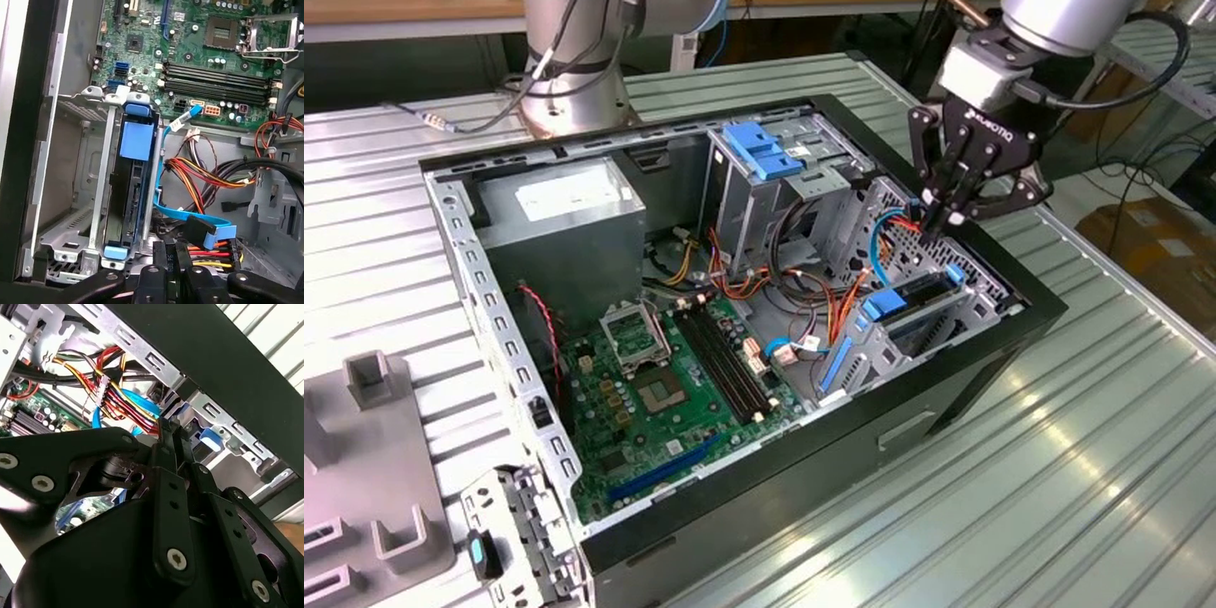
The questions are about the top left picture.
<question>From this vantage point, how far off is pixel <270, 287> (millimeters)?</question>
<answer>96 mm</answer>
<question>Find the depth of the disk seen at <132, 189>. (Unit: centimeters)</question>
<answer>18.9 cm</answer>
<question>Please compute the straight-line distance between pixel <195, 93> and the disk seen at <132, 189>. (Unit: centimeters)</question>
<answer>18.1 cm</answer>
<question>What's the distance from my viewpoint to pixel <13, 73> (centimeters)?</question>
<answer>34.7 cm</answer>
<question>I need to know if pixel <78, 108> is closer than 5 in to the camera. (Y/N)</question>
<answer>N</answer>
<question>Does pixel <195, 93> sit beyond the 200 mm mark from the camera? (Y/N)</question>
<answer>Y</answer>
